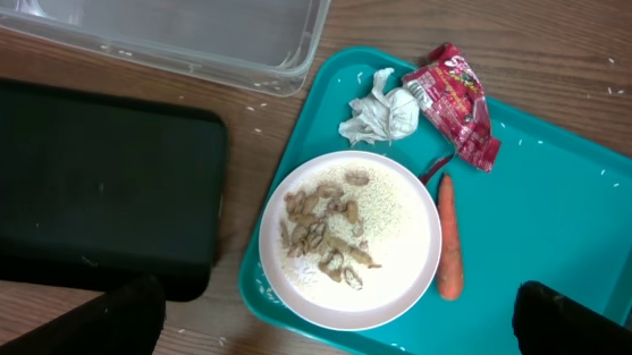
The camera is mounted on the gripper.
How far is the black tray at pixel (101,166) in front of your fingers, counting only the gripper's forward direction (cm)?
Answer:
26.5
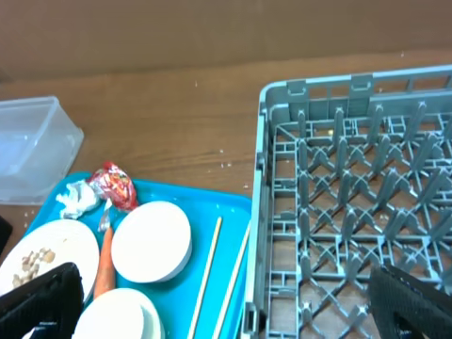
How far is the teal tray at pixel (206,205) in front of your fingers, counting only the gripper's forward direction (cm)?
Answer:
35.6
